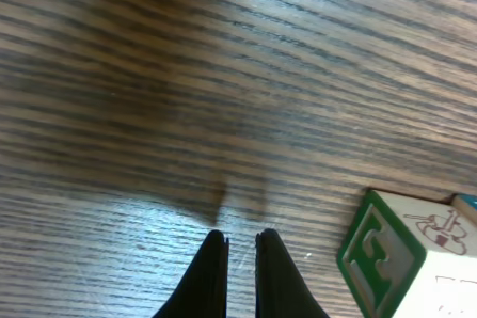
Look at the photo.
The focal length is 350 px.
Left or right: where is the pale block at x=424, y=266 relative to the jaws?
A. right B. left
A
